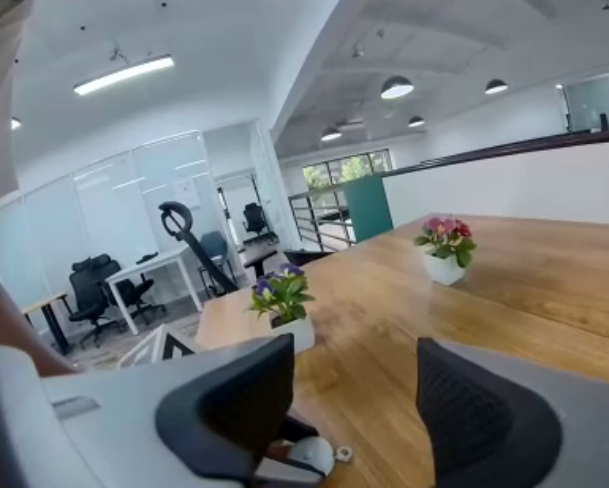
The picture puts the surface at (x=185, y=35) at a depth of 2.47 m.
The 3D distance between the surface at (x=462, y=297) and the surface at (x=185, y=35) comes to 4.03 m.
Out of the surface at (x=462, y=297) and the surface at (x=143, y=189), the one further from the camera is the surface at (x=143, y=189).
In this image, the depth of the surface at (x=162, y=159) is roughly 3.31 m.
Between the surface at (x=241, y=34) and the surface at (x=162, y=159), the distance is 2.13 m.
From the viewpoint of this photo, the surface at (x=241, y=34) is 2.73 m away.
